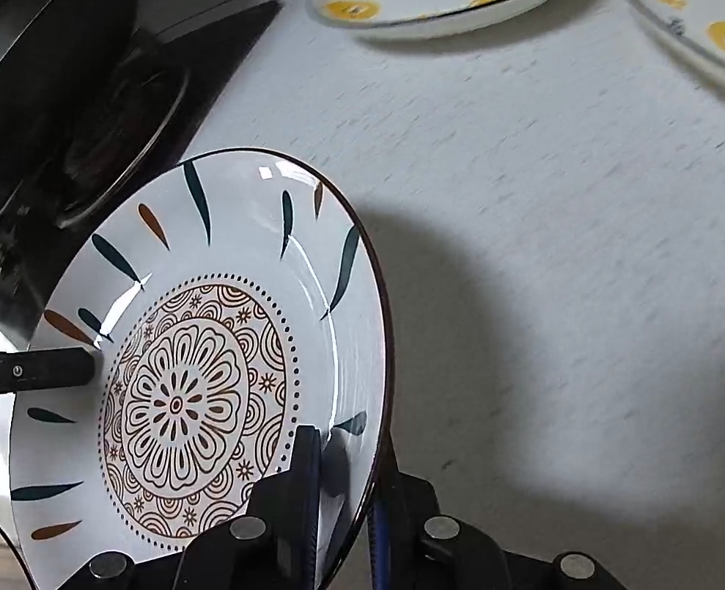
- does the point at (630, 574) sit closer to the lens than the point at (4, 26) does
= yes
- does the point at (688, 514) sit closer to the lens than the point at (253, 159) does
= yes
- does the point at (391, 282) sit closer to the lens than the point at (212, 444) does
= no
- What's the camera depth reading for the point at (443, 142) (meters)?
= 0.208
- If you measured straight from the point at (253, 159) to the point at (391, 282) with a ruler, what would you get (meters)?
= 0.079
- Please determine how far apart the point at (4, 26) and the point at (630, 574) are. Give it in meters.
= 0.504
